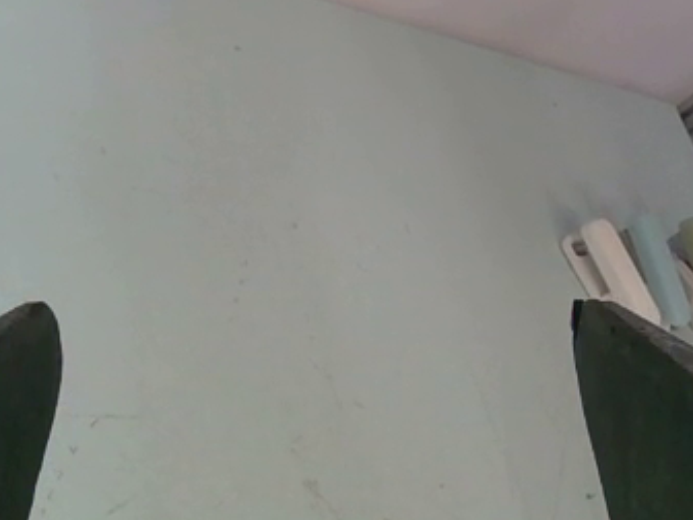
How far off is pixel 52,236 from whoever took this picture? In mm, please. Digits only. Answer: 529
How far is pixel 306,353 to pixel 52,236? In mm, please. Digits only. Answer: 179
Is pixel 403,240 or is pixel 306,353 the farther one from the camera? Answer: pixel 403,240
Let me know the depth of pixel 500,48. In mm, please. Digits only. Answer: 910
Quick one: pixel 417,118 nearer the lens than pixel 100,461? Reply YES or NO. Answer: NO.
